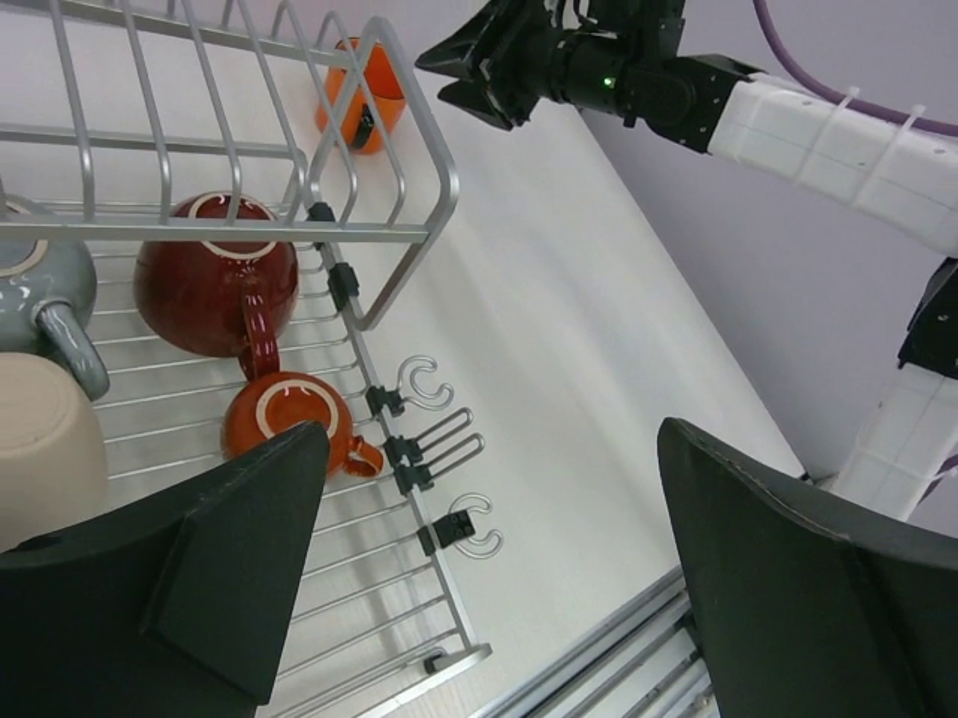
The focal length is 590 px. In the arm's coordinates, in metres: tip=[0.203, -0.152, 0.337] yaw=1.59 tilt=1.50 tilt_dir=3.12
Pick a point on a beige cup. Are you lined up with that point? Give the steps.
Beige cup: at (45, 440)
Spot straight below the gripper: (259, 636)
Offset right in the picture ≈ -0.127 m
Offset up in the picture ≈ 0.044 m
Picture right, in the arm's axes = (cos(yaw), sin(yaw)) = (cos(1.59), sin(1.59)) = (-0.019, 1.000)
Picture up, in the arm's axes = (-sin(yaw), cos(yaw)) = (-1.000, -0.019)
Move = offset right × picture right + offset up × picture up = -0.127 × (-0.019, 1.000) + 0.044 × (-1.000, -0.019) = (-0.042, -0.128) m
Target = tip + move = (0.203, -0.152) + (-0.042, -0.128) = (0.161, -0.280) m
Distance to move = √((-0.042)² + (-0.128)²) = 0.135 m
Lined up (within 0.02 m)? 0.135 ≥ 0.02, so no
